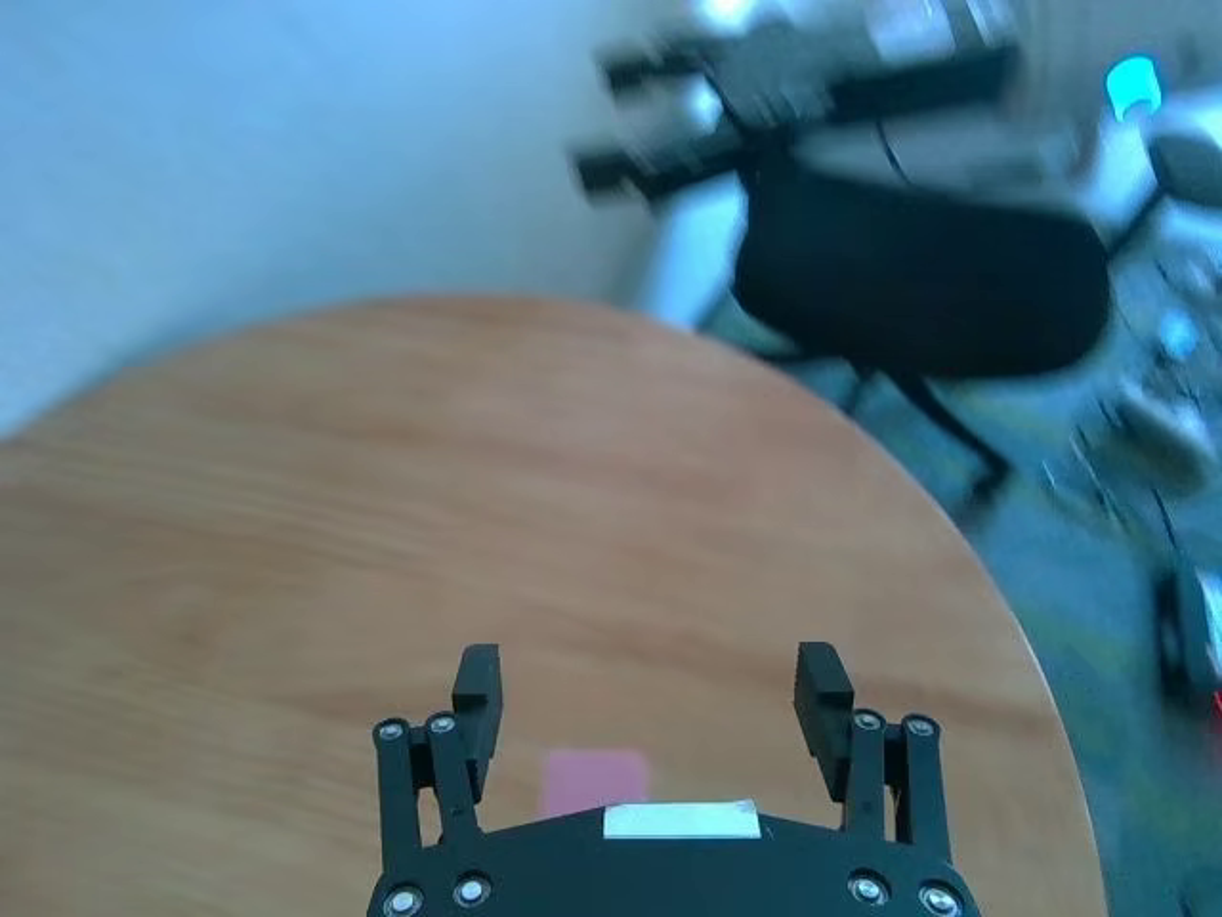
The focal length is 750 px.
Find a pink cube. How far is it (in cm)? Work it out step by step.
Pixel: (596, 780)
Edge pixels: (543, 783), (648, 783)
Size in pixels = 648 - 543 = 105 px
Real size ~ 4.3 cm
Depth = focal length * real size / size in pixels = 750 * 4.3 / 105 = 30.7 cm
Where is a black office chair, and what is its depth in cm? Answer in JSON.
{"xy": [917, 287], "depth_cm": 102.8}
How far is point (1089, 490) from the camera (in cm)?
137.5
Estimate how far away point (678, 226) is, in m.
1.333
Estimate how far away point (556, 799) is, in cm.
30.2
